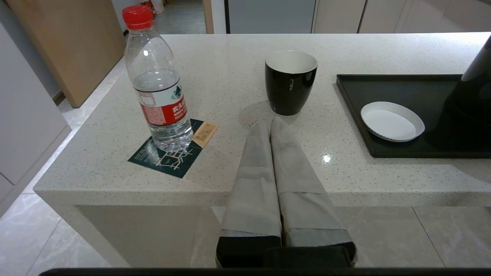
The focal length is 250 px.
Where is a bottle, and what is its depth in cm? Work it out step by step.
Pixel: (152, 73)
Edge pixels: (132, 85), (177, 72)
Size in pixels = sqrt((177 - 132)**2 + (85 - 72)**2) = 47 px
Physical size ~ 5.8 cm
Distance from the camera = focal length * physical size / size in pixels = 250 * 5.8 / 47 = 30.9 cm
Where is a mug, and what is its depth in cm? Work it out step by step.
Pixel: (297, 66)
Edge pixels: (291, 50), (291, 115)
Size in pixels = 115 - 50 = 65 px
Physical size ~ 12.0 cm
Distance from the camera = focal length * physical size / size in pixels = 250 * 12.0 / 65 = 46.2 cm
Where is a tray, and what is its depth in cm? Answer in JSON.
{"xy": [418, 91], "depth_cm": 52.6}
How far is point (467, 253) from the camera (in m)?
1.086
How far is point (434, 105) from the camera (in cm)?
48.8
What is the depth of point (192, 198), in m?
0.356
